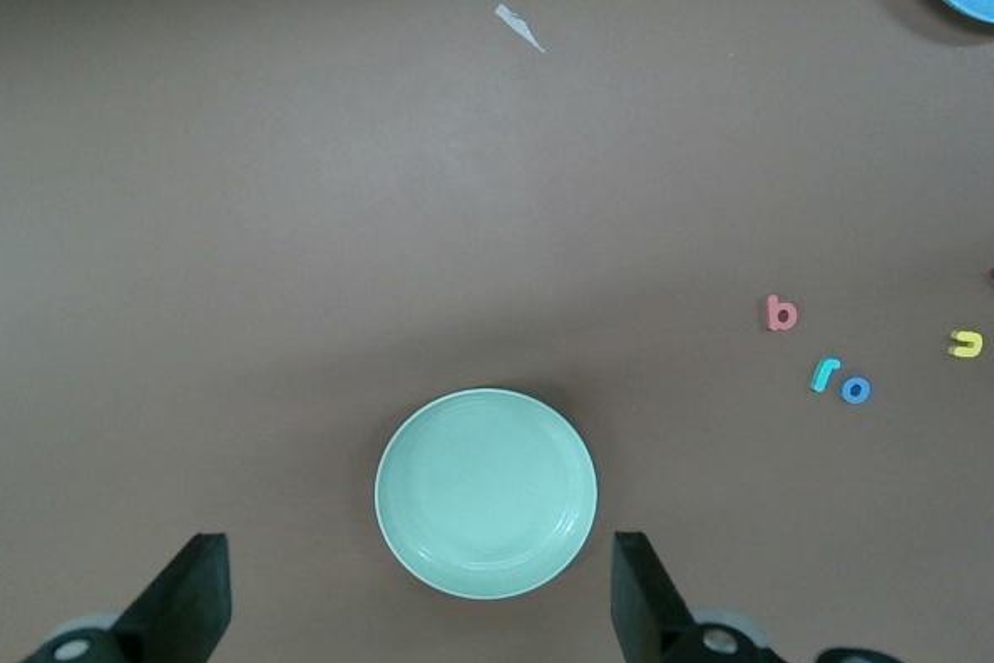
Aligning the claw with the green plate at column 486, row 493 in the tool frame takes 3.0 centimetres right and 15.0 centimetres down.
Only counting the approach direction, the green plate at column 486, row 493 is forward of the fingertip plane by 42.0 centimetres.
